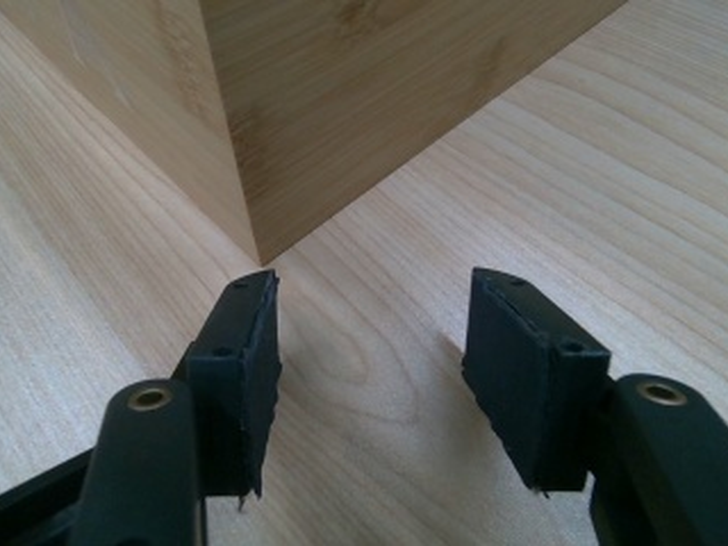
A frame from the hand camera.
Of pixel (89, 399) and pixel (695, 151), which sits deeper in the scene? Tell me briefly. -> It would be pixel (695, 151).
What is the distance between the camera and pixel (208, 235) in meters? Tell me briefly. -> Looks like 0.125 m.
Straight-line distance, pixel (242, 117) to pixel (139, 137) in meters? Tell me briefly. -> About 0.062 m apart.
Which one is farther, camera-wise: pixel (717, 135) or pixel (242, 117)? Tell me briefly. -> Pixel (717, 135) is the farther one.
